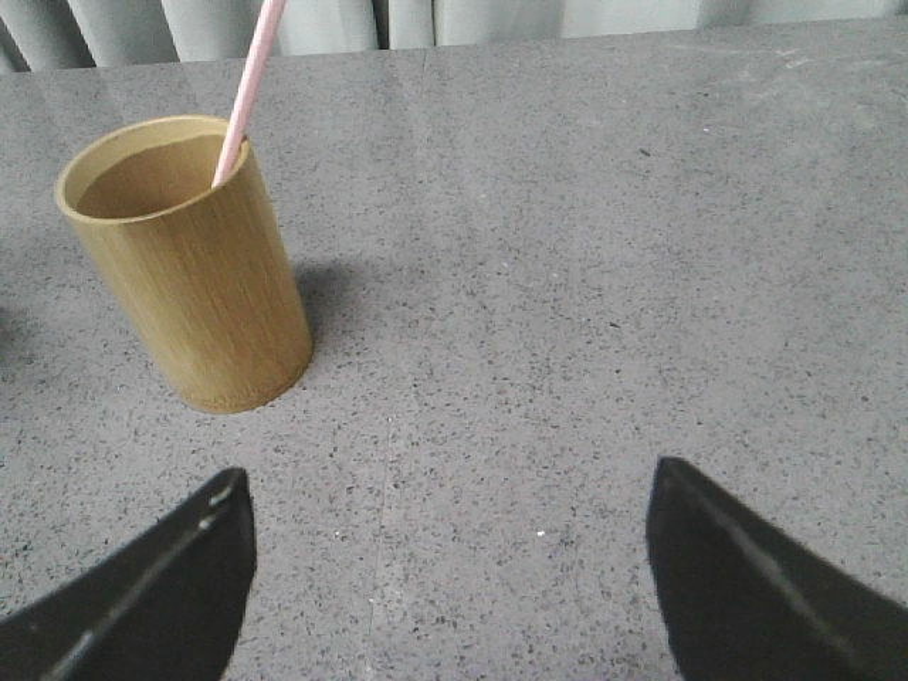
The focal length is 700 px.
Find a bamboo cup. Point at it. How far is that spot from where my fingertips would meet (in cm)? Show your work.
Where the fingertips would meet: pixel (467, 515), depth ≈ 11.7 cm
Bamboo cup: pixel (190, 256), depth ≈ 28.7 cm
Forward = object depth - fingertip depth = 28.7 - 11.7 = 17.0 cm
Right of the fingertips ≈ -10.9 cm
Down from the fingertips ≈ -6.0 cm
Distance = √(forward² + right² + down²) = √(17.0² + (-10.9)² + (-6.0)²) = 21.1 cm
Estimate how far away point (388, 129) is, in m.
0.55
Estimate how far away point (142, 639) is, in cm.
7.5
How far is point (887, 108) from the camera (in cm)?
51.3
